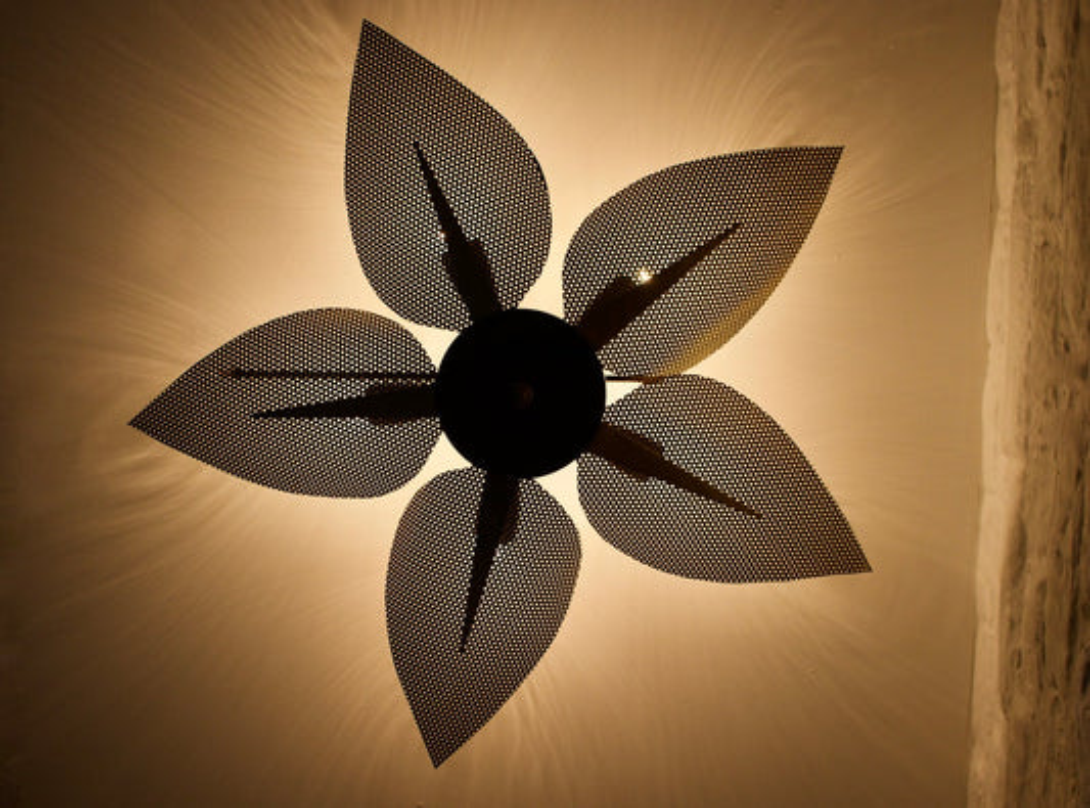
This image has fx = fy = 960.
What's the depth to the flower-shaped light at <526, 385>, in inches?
29.3 in
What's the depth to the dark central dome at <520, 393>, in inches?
29.4 in
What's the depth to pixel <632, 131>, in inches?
37.3 in
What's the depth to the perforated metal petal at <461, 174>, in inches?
30.2 in
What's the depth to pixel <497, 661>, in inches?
31.6 in
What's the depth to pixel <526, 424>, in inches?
29.2 in
